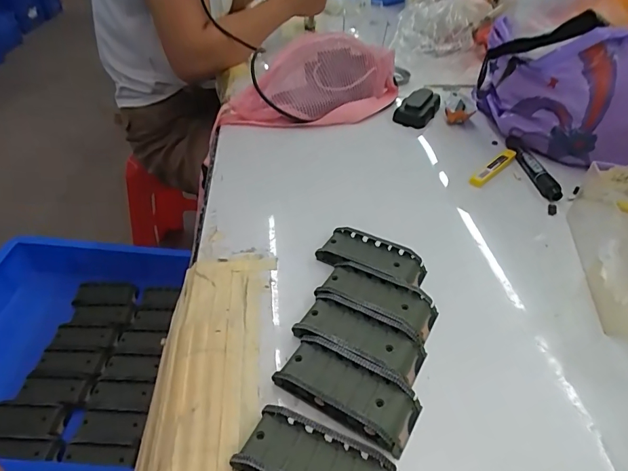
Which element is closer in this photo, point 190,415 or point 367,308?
point 190,415

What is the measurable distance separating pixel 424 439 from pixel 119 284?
615mm

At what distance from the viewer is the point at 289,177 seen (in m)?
0.68

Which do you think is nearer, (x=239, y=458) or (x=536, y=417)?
(x=239, y=458)

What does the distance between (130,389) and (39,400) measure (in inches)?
4.61

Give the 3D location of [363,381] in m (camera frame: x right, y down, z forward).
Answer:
(0.035, 0.104, 0.305)

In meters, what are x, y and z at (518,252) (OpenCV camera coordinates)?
(0.208, 0.017, 0.437)

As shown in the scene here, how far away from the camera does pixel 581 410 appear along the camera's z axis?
0.30 m

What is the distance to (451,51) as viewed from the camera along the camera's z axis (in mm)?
849

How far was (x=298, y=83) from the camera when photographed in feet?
2.28

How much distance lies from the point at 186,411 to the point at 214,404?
19mm

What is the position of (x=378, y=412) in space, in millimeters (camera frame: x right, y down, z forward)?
(44, 119, 288)

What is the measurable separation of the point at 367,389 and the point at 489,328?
129 mm

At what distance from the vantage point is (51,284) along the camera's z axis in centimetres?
72.3

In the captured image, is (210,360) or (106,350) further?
(106,350)

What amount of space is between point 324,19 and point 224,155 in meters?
0.71

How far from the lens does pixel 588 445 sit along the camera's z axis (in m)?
0.28

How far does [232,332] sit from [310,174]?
0.38 meters

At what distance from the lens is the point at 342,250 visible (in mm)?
407

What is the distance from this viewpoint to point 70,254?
73.8 cm

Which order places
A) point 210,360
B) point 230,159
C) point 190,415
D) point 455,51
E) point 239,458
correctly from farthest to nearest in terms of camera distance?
1. point 455,51
2. point 230,159
3. point 210,360
4. point 190,415
5. point 239,458

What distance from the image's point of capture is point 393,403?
29.2cm

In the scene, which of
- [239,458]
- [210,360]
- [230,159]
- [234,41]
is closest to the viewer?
[239,458]
